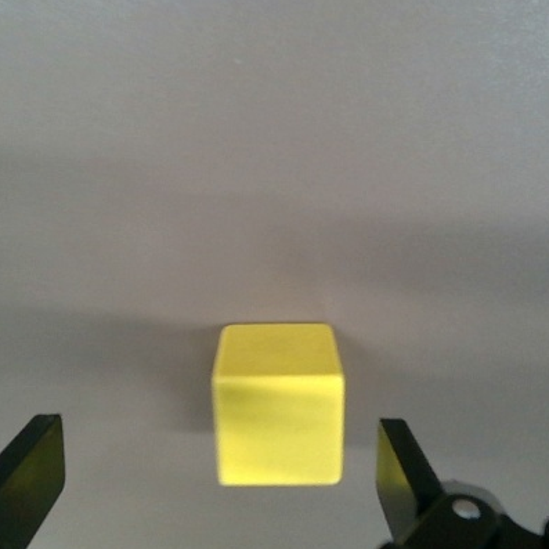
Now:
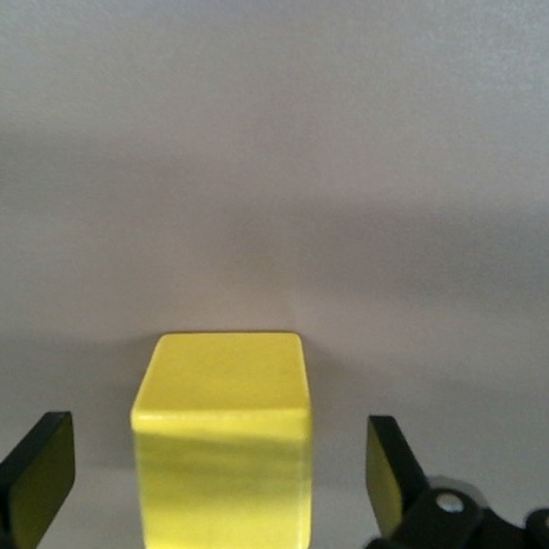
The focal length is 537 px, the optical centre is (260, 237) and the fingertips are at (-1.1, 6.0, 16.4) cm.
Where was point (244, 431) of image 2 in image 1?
[294, 390]
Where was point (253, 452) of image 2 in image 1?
[300, 407]
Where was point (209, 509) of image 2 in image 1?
[268, 450]
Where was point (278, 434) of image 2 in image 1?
[319, 393]
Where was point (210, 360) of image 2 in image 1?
[264, 342]
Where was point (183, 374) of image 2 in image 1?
[246, 352]
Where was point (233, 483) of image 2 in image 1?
[285, 431]
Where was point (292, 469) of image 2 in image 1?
[329, 420]
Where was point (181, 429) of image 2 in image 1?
[249, 389]
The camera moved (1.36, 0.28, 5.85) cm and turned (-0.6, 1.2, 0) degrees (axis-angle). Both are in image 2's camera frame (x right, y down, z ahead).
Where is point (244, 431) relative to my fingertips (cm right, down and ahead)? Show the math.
Same point in image 1: (294, 390)
Lens distortion: small
Without the rotation = (294, 390) rotated by (0.6, -1.2, 0) degrees = (283, 384)
Shift in y = 384 − 431 = -47 px
Pixels from centre = 384 − 237 = 147 px
Depth = (focal length × move down − pixels from centre × move ahead) / shift = (537 × 0.28 − 147 × 5.85) / (-47) = (150.36 − 859.95) / (-47) = -709.59 / (-47) = 15.1 cm
Right of the camera = (x − centre x) × depth / focal length = (244 − 260) × 15.1 / 537 = -0.4 cm
Down from the camera = (y − centre y) × depth / focal length = (431 − 237) × 15.1 / 537 = 5.5 cm
Offset = (right, down, depth) − fingertips = (-0.4, 5.5, 15.1) − (-1.1, 6.0, 16.4) = (0.7, -0.5, -1.3) cm
Between the fingers? yes
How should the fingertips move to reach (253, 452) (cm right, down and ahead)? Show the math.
Same point in image 1: (300, 407)
Lens distortion: small
Without the rotation = (300, 407) rotated by (0.6, -1.2, 0) degrees = (289, 401)
Shift in y = 401 − 452 = -51 px
Pixels from centre = 401 − 237 = 164 px
Depth = (focal length × move down − pixels from centre × move ahead) / shift = (537 × 0.28 − 164 × 5.85) / (-51) = (150.36 − 959.4) / (-51) = -809.04 / (-51) = 15.9 cm
Right of the camera = (x − centre x) × depth / focal length = (253 − 260) × 15.9 / 537 = -0.2 cm
Down from the camera = (y − centre y) × depth / focal length = (452 − 237) × 15.9 / 537 = 6.4 cm
Offset = (right, down, depth) − fingertips = (-0.2, 6.4, 15.9) − (-1.1, 6.0, 16.4) = (0.9, 0.4, -0.5) cm
Between the fingers? yes
